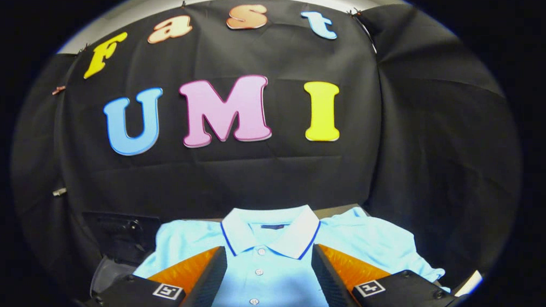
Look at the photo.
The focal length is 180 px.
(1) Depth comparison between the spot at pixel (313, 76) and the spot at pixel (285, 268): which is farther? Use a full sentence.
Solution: Between the spot at pixel (313, 76) and the spot at pixel (285, 268), the one lying at greater depth is the spot at pixel (313, 76).
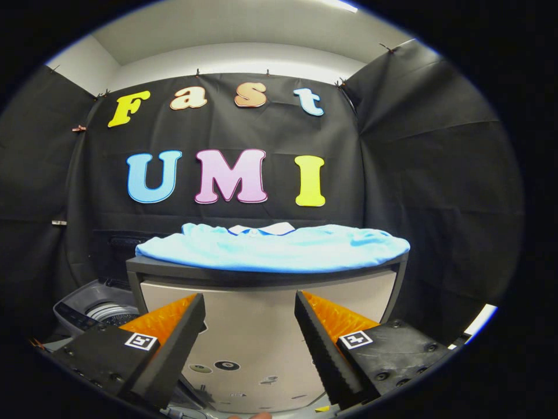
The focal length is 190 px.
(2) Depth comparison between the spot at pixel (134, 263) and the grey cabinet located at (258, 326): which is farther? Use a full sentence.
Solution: Between the spot at pixel (134, 263) and the grey cabinet located at (258, 326), the one lying at greater depth is the grey cabinet located at (258, 326).
